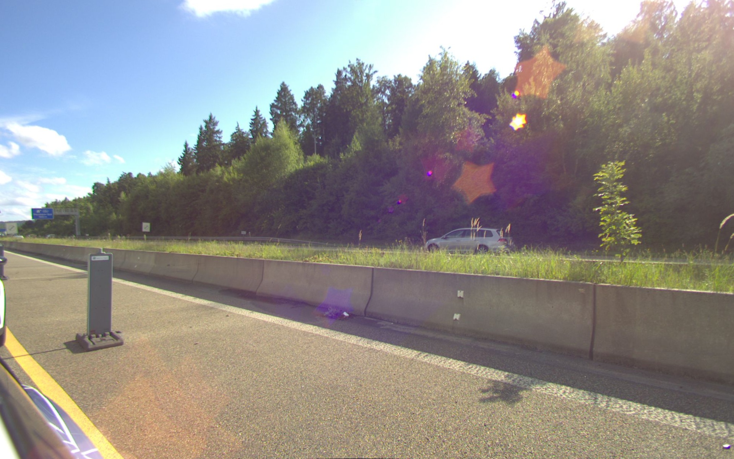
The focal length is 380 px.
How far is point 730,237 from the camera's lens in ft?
64.2

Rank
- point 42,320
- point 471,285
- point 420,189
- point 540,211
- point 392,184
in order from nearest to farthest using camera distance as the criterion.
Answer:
point 471,285 → point 42,320 → point 540,211 → point 420,189 → point 392,184

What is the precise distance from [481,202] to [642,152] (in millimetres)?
10336

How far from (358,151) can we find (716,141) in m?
25.6

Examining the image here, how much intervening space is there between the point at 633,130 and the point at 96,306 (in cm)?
2700

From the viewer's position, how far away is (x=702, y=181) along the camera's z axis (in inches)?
733

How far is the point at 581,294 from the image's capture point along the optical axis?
4599 mm

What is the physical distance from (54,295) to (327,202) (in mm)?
31434

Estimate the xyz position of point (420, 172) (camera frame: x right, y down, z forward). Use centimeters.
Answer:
(481, -439, 3105)

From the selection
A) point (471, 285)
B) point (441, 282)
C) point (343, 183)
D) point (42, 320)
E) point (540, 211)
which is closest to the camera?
point (471, 285)

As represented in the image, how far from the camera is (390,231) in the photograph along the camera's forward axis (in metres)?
34.3

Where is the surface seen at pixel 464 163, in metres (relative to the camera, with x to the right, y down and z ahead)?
(8.60, -5.23, 31.84)

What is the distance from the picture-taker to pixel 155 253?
46.0 feet

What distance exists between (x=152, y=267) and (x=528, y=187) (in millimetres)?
22943

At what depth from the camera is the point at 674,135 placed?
66.4 feet

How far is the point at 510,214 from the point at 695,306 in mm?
24064

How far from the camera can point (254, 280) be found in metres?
9.43

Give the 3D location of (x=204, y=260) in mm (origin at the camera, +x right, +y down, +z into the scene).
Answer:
(-4639, 926, 11298)

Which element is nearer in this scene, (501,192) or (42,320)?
(42,320)

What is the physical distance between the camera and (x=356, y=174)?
37.9m

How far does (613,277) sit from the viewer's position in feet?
15.7

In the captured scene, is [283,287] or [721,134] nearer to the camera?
[283,287]

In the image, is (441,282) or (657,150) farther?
(657,150)
